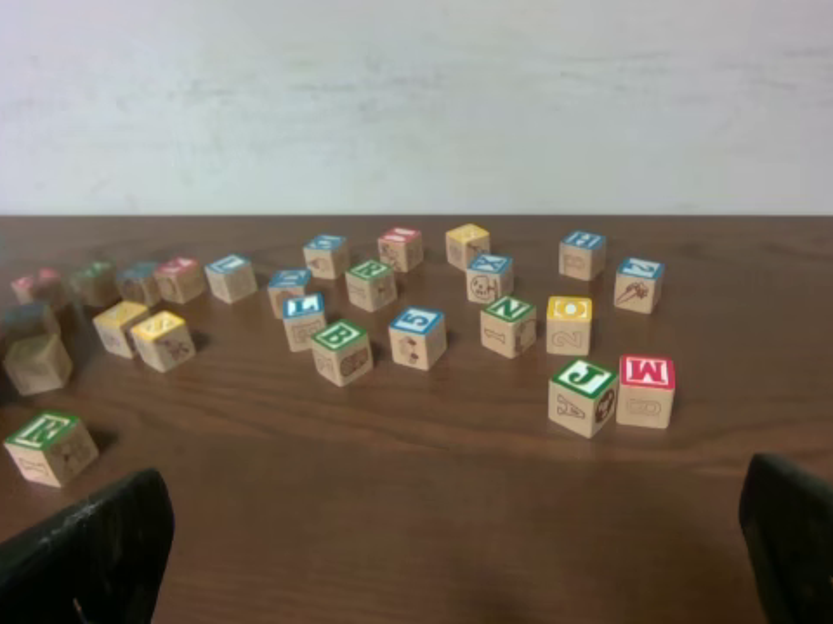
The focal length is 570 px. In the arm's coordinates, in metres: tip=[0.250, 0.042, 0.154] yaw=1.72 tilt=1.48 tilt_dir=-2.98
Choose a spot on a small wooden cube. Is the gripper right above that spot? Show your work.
Small wooden cube: at (51, 448)
Spot straight below the gripper: below the image
Error right in the image ≈ -0.237 m
Error up in the image ≈ 0.169 m
Image right, in the arm's axes = (cos(yaw), sin(yaw)) = (cos(1.72), sin(1.72)) = (-0.149, 0.989)
Image up, in the arm's axes = (-sin(yaw), cos(yaw)) = (-0.989, -0.149)
Move = error right · image right + error up · image up = -0.237 · (-0.149, 0.989) + 0.169 · (-0.989, -0.149) = (-0.132, -0.260) m
Target = tip + move = (0.250, 0.042) + (-0.132, -0.260) = (0.118, -0.218) m
Distance to move = √((-0.132)² + (-0.260)²) = 0.292 m
Lined up (within 0.02 m)? 0.292 ≥ 0.02, so no
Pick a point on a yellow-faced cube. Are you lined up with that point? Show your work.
Yellow-faced cube: at (571, 309)
Spot straight below the gripper: below the image
Error right in the image ≈ 0.075 m
Error up in the image ≈ 0.276 m
Image right, in the arm's axes = (cos(yaw), sin(yaw)) = (cos(1.72), sin(1.72)) = (-0.149, 0.989)
Image up, in the arm's axes = (-sin(yaw), cos(yaw)) = (-0.989, -0.149)
Move = error right · image right + error up · image up = 0.075 · (-0.149, 0.989) + 0.276 · (-0.989, -0.149) = (-0.284, 0.033) m
Target = tip + move = (0.250, 0.042) + (-0.284, 0.033) = (-0.034, 0.075) m
Distance to move = √((-0.284)² + 0.033²) = 0.286 m
Lined up (within 0.02 m)? 0.286 ≥ 0.02, so no
